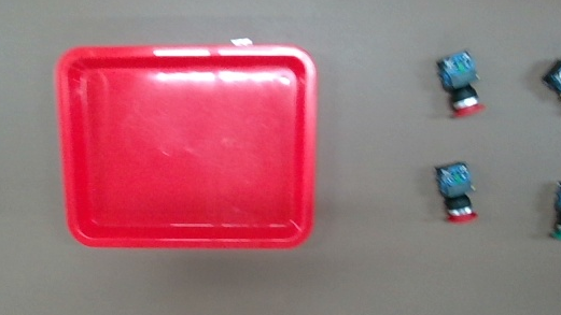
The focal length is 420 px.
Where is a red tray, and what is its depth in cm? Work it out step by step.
Location: (188, 141)
Edges: (61, 147), (313, 147)
Size in pixels = 313 - 61 = 252 px
Physical size ~ 32.8 cm
Distance from the camera = focal length * physical size / size in pixels = 420 * 32.8 / 252 = 54.7 cm
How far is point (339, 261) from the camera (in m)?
0.593
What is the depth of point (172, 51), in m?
0.528
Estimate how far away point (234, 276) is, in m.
0.601
